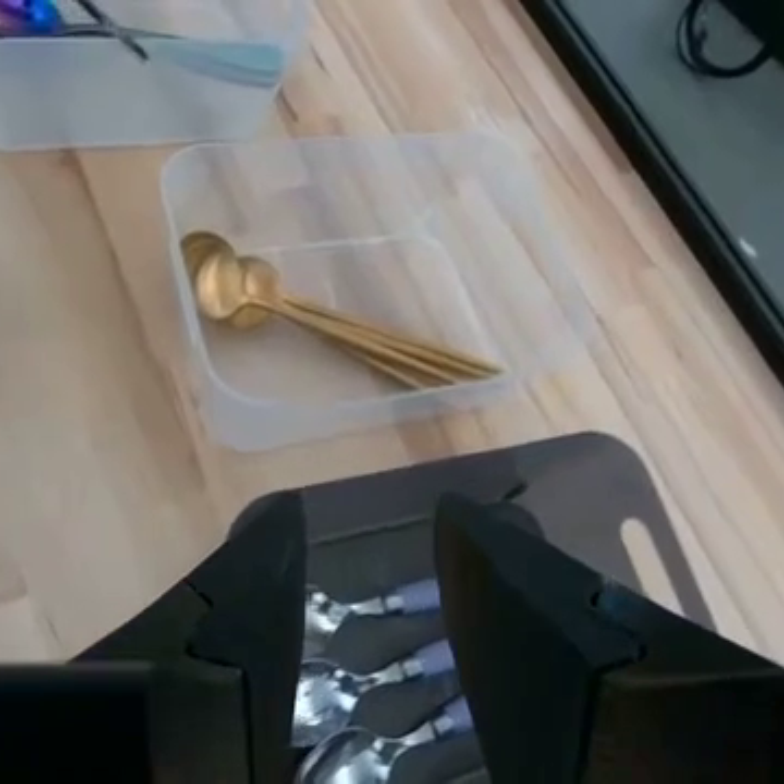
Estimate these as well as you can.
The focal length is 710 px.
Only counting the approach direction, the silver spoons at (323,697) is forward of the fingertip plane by 0.151 meters.
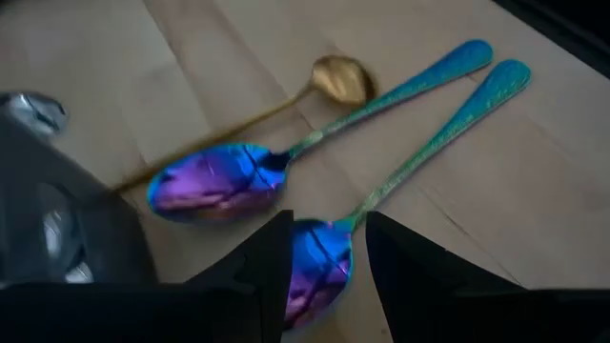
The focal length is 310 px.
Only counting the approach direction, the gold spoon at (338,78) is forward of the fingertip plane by 0.087 meters.
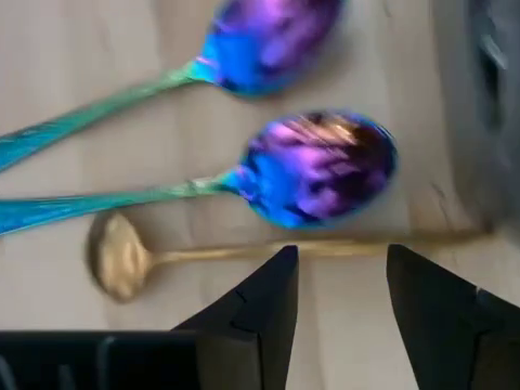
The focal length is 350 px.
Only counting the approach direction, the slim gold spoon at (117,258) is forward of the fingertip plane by 0.030 meters.
